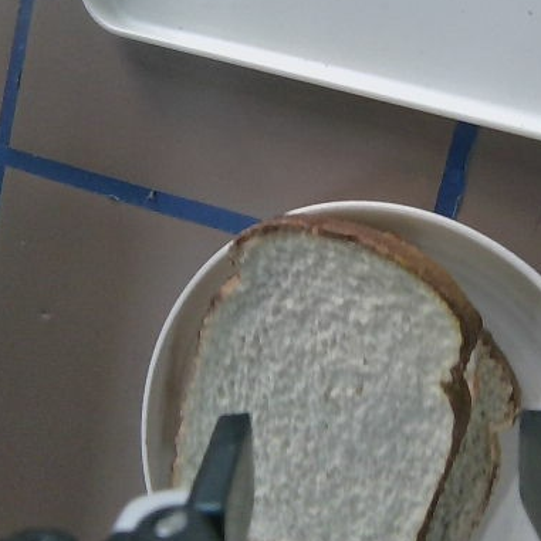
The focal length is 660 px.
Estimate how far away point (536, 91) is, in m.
0.245
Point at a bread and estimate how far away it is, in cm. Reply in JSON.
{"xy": [375, 384], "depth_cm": 22.4}
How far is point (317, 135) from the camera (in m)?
0.281
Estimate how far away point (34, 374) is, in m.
0.345
